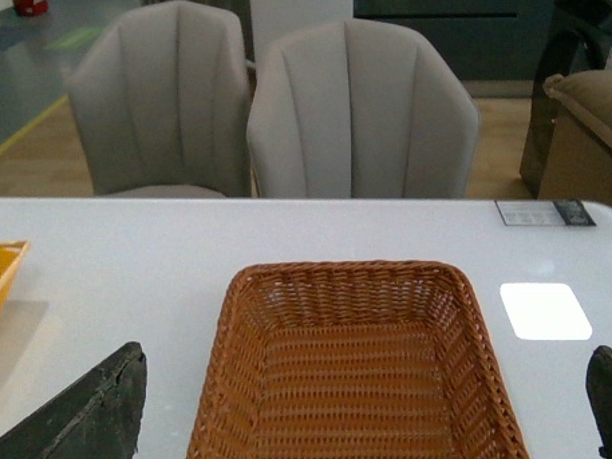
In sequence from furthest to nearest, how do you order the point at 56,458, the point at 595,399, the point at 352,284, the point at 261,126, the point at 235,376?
the point at 261,126
the point at 352,284
the point at 235,376
the point at 595,399
the point at 56,458

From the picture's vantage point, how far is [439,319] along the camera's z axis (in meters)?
0.546

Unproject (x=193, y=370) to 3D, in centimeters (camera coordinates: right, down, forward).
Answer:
(-11.2, 14.1, 53.4)

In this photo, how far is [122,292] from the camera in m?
0.651

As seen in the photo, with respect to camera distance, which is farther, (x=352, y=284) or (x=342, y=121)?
(x=342, y=121)

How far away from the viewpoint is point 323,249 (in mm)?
710

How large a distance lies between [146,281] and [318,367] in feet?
0.870

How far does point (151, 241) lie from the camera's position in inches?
29.36

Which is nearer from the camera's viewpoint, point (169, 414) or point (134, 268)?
point (169, 414)

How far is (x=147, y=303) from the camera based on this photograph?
631 millimetres

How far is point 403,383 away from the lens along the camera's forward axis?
1.646 ft

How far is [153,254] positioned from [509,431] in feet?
1.632

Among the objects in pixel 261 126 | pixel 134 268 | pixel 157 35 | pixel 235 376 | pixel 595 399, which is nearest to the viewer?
pixel 595 399

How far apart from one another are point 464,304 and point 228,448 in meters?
0.250

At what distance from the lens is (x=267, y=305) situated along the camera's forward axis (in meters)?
0.562

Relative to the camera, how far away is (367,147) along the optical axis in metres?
1.153

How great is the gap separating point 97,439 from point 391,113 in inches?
43.01

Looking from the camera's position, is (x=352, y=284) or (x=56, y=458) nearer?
(x=56, y=458)

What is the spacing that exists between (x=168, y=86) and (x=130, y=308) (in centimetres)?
90.6

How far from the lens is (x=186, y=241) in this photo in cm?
74.4

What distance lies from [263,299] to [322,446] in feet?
0.551

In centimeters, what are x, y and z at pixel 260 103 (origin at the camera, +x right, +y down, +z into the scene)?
(-8.8, -24.5, 104.8)

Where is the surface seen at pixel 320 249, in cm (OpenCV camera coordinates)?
(2.0, 2.7, 71.0)
